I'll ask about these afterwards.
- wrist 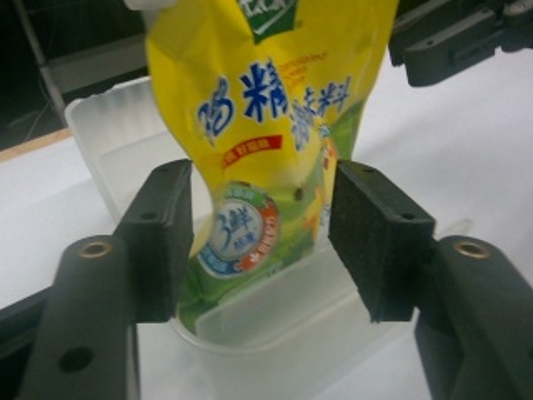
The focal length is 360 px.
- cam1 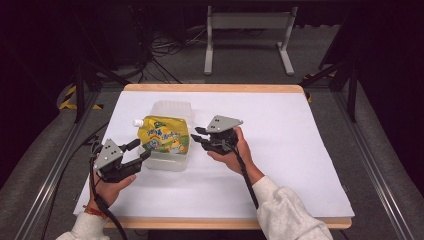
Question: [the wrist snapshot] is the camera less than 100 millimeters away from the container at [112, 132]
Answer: no

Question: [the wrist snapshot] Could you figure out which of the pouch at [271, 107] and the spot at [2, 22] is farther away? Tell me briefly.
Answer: My answer is the spot at [2, 22].

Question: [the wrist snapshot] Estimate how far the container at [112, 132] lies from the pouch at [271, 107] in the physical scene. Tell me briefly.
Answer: Straight line: 187 millimeters.

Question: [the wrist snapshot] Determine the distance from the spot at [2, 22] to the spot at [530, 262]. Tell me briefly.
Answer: Around 1724 millimeters.

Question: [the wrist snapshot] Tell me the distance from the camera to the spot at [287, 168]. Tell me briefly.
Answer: I'd estimate 148 millimeters.

